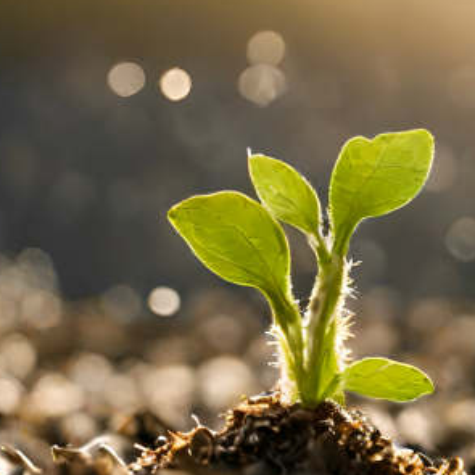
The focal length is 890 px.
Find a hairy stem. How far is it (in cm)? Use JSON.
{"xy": [324, 327], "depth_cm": 15.8}
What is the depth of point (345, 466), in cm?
14.4
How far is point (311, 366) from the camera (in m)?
0.16
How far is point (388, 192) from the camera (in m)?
0.16
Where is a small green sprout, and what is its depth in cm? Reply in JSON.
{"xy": [268, 256], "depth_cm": 15.9}
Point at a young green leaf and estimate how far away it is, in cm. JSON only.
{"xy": [377, 179], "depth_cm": 15.6}
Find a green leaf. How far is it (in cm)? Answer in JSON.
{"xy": [237, 242], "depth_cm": 15.6}
